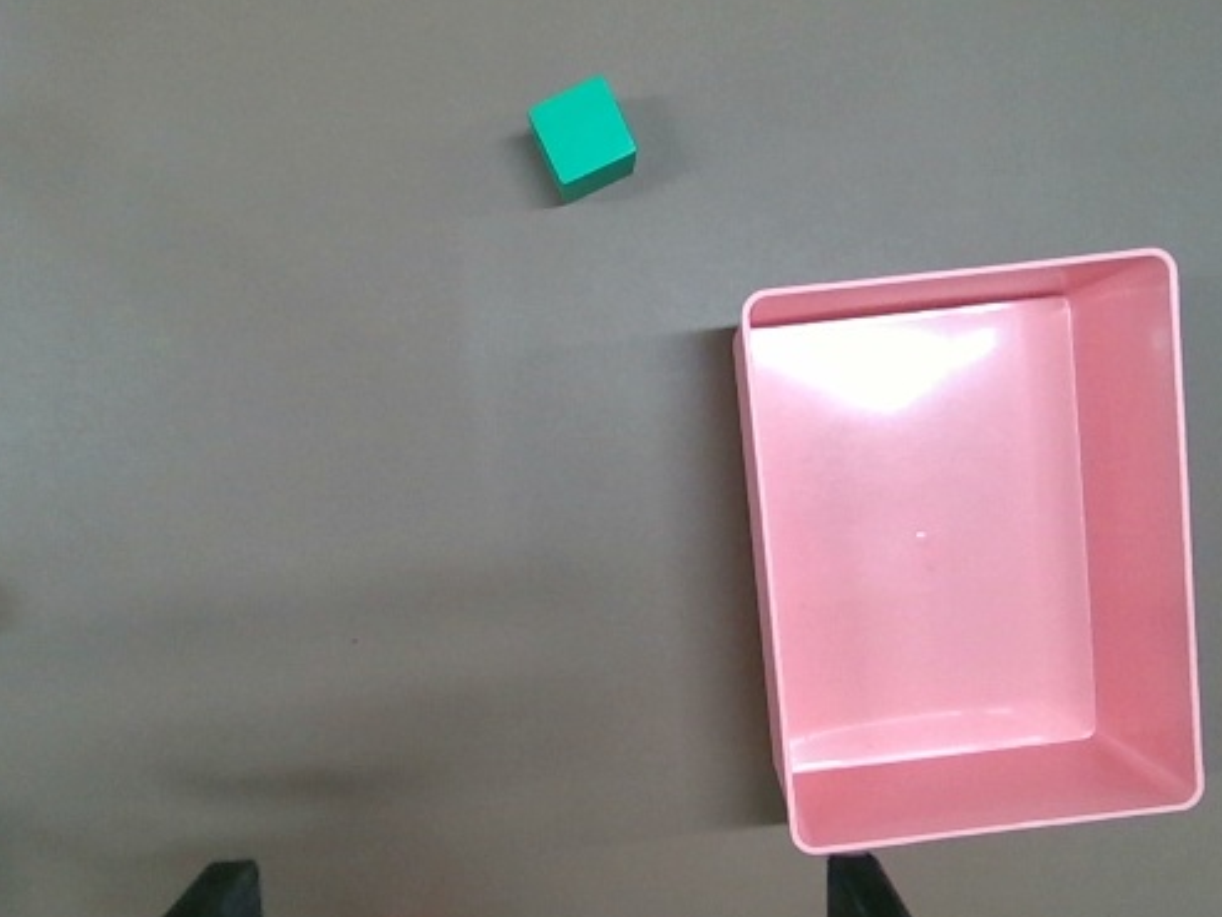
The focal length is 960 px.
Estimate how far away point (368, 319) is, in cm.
61.9
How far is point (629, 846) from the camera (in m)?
0.659
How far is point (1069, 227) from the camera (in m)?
0.619
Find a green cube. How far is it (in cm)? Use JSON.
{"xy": [579, 125], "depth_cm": 56.4}
